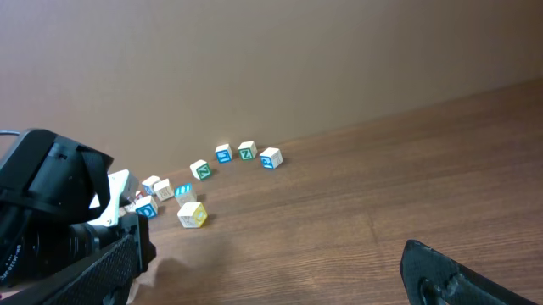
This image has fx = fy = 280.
How far would the fingers have to move in a straight line to touch the blue-marked cube at x=185, y=194 in m? Tell me briefly.
About 0.427 meters from the blue-marked cube at x=185, y=194.
